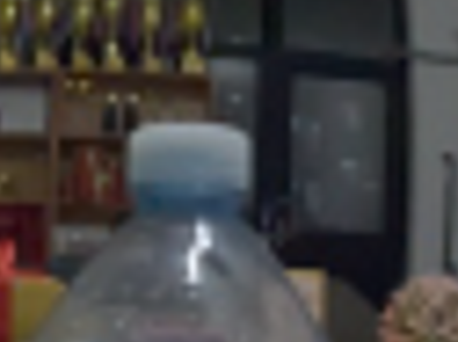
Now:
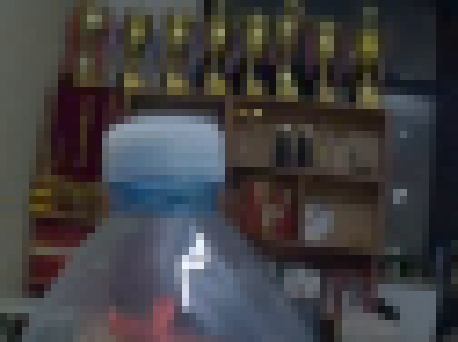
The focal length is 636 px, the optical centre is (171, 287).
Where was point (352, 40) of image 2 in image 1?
[177, 10]
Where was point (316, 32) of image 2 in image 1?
[141, 5]
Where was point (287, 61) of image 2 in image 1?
[113, 34]
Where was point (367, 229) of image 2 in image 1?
hidden
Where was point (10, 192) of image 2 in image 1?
out of view
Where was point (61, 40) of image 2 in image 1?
out of view
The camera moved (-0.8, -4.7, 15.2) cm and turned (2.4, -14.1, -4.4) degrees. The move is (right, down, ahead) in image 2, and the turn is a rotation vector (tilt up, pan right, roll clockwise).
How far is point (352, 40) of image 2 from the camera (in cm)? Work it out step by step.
Same point in image 1: (177, 10)
Lens distortion: too large to triangulate
Depth by eye ~ 337.4 cm
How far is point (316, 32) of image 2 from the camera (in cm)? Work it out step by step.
Same point in image 1: (141, 5)
Lens distortion: too large to triangulate
Depth by eye ~ 327.3 cm
